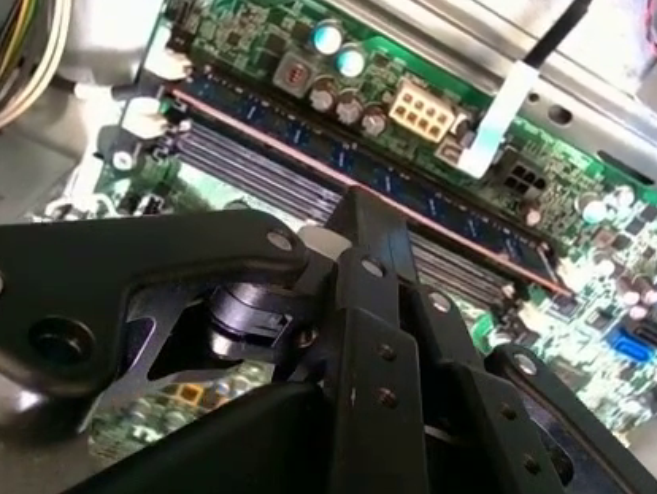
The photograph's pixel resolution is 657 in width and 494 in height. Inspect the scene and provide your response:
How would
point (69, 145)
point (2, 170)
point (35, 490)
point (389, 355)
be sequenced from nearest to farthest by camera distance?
point (35, 490)
point (389, 355)
point (2, 170)
point (69, 145)

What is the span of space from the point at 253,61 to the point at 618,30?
0.390 ft

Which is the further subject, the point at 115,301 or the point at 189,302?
the point at 189,302

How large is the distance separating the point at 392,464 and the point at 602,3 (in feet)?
0.59

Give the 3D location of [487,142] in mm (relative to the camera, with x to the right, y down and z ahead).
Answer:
(48, -32, 187)

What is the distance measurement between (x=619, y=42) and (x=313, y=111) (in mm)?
104

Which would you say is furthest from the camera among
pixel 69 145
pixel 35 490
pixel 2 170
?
pixel 69 145

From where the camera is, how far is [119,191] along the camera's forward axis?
22.2cm

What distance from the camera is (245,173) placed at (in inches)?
8.35

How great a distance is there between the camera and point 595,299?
237mm

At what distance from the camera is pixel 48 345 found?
71 millimetres

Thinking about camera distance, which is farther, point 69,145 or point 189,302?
point 69,145

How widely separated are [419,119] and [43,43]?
12.2cm

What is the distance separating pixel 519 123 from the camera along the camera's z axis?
0.20m

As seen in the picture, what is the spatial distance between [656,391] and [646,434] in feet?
0.08

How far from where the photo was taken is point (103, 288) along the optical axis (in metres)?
0.08

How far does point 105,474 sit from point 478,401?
0.05 meters

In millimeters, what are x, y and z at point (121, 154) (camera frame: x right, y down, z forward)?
(-71, -32, 216)

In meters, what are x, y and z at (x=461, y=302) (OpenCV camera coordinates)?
(0.051, 0.021, 0.239)

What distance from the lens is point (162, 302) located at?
92 mm

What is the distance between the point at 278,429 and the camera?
0.08m

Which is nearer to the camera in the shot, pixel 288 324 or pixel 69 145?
pixel 288 324

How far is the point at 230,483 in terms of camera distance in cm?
6.9
